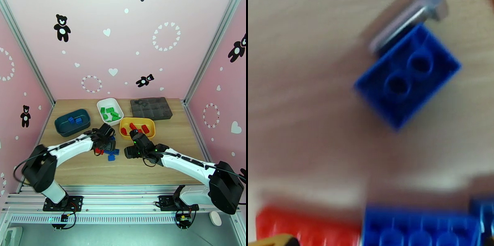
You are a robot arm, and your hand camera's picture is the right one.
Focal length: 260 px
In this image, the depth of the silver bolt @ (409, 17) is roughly 13.1 centimeters.
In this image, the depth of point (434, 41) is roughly 12.6 centimeters.
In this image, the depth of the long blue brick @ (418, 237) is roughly 13.2 centimeters.
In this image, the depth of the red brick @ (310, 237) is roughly 13.4 centimeters.
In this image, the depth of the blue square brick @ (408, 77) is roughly 12.8 centimeters.
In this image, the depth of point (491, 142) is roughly 14.8 centimeters.
